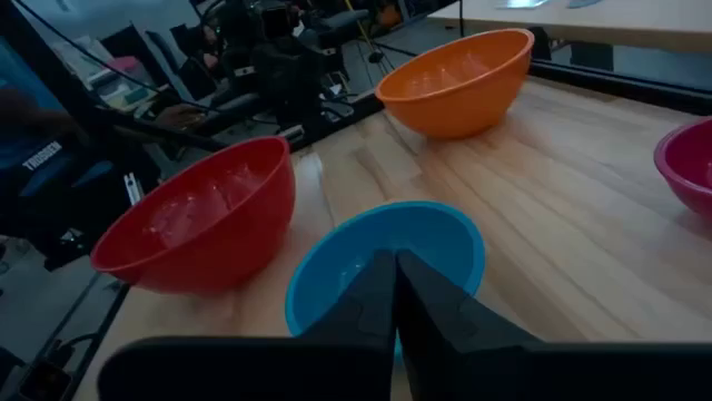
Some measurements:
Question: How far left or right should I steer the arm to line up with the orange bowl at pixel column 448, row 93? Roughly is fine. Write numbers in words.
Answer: Ninety-nine millimetres to the right

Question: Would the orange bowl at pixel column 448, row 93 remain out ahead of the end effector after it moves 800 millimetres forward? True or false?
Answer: False

